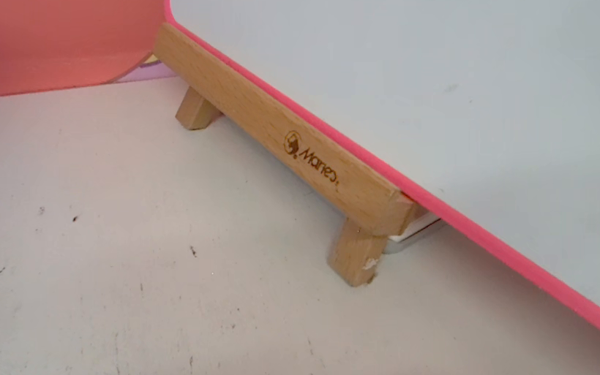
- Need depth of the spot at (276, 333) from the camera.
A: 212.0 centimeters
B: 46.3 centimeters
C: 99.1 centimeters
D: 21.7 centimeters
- D: 21.7 centimeters
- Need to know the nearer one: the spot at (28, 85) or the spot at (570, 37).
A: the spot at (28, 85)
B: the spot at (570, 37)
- B: the spot at (570, 37)
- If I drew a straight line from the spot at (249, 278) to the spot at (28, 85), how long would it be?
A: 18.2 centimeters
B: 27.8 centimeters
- B: 27.8 centimeters
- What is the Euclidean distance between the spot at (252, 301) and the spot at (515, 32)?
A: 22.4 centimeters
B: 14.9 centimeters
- B: 14.9 centimeters
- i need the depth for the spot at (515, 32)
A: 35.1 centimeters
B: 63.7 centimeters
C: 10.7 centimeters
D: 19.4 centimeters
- D: 19.4 centimeters
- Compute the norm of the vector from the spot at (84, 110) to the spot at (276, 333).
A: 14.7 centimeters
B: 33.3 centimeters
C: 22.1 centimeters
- C: 22.1 centimeters
